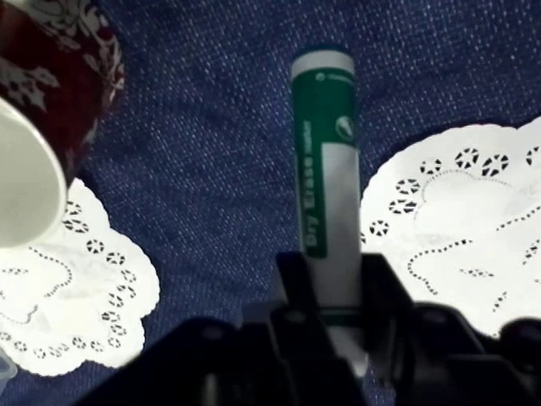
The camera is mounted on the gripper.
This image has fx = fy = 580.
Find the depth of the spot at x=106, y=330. Around 43.5 centimetres.
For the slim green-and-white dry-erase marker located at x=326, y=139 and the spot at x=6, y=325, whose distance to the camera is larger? The spot at x=6, y=325 is the more distant one.
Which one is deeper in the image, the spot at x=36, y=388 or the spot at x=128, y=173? That would be the spot at x=36, y=388.
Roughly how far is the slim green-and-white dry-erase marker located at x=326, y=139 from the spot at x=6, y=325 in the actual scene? Close to 38.7 centimetres.
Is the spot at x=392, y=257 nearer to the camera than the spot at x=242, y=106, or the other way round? It looks like the spot at x=242, y=106 is nearer.
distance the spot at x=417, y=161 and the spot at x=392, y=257 Just about 7.5 centimetres.
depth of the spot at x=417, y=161 I'd say 31.9 centimetres.
